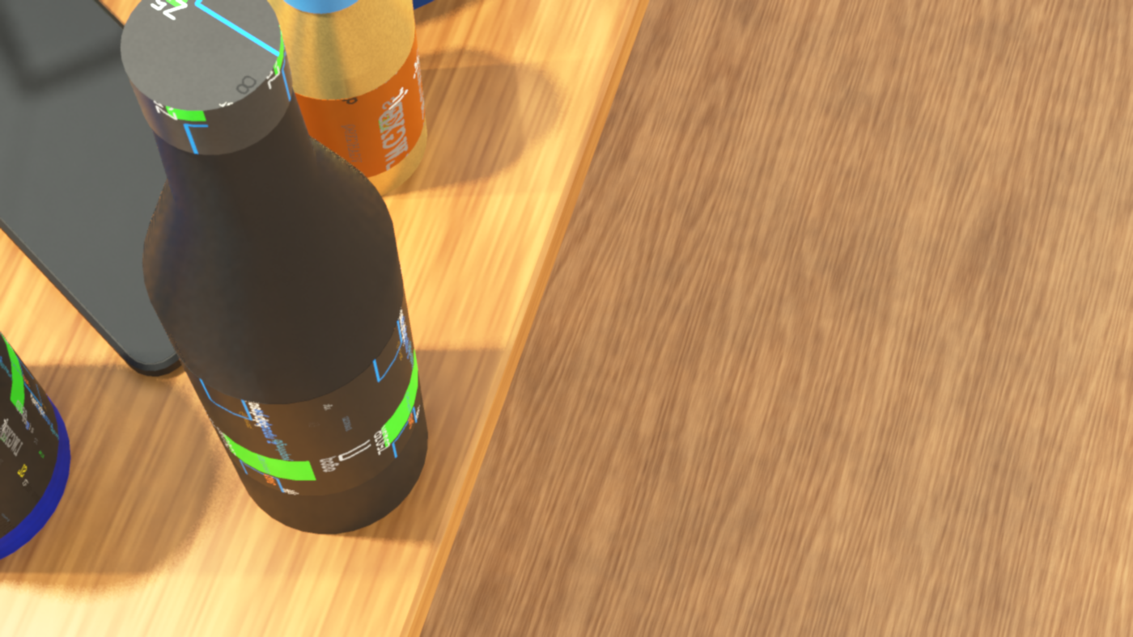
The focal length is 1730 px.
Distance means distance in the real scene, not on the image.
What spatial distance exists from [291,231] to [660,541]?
97.3 cm

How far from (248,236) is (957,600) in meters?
1.030

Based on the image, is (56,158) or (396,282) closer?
(396,282)

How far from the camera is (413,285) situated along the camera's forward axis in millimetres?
559

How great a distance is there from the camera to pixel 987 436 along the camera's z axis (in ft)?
4.447

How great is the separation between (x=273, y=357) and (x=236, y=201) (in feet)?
0.177

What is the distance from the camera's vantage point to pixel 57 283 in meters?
0.549

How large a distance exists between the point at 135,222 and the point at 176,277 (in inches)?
7.02

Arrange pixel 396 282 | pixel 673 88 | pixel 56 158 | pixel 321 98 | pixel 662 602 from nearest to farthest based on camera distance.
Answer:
pixel 396 282 < pixel 321 98 < pixel 56 158 < pixel 662 602 < pixel 673 88

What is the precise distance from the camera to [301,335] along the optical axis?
39.4cm

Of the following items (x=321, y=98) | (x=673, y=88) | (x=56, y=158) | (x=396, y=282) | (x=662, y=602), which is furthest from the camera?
(x=673, y=88)

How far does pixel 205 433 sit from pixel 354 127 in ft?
0.348

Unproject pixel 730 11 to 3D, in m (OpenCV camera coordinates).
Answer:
(0.142, -0.266, 1.504)

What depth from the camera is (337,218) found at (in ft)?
1.258

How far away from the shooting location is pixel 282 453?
0.456 meters

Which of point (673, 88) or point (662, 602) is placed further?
point (673, 88)

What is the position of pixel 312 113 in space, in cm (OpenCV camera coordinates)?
(-7.6, -6.1, 51.9)

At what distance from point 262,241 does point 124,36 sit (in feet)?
0.197

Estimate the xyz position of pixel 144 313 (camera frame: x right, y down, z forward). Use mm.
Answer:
(-133, -2, 544)

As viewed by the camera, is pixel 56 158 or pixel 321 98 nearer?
pixel 321 98

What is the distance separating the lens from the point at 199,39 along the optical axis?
1.069 ft

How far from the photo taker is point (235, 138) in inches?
13.06

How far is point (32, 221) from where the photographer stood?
1.825 feet
